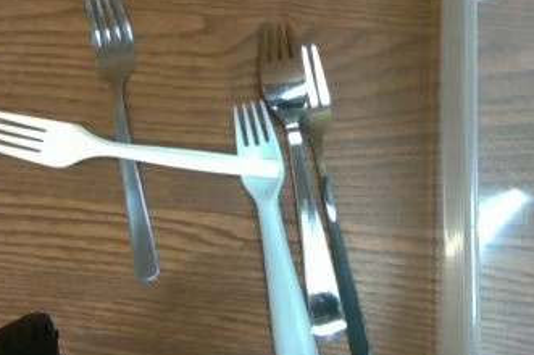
If the white plastic fork near (47,142) and the metal fork near (284,83) were both pushed rightward across the camera's view, which of the metal fork near (284,83) or the white plastic fork near (47,142) would be in the lead? Return JSON.
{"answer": "the metal fork"}
If x-coordinates increased from the right edge toward the left edge, would the white plastic fork near (47,142) have a lower x-coordinate than the metal fork near (284,83)? Return JSON.
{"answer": "no"}
